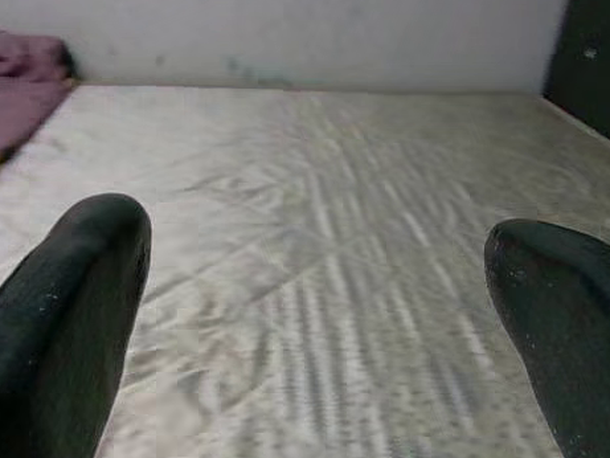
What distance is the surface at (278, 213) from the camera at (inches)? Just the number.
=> 34.0
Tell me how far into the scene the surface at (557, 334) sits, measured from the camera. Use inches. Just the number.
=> 3.3
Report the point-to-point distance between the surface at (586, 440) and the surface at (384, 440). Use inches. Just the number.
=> 19.0
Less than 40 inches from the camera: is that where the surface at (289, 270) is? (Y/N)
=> Y.
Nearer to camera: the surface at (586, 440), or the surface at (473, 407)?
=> surface at (586, 440)
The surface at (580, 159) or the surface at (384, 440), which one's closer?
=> surface at (384, 440)
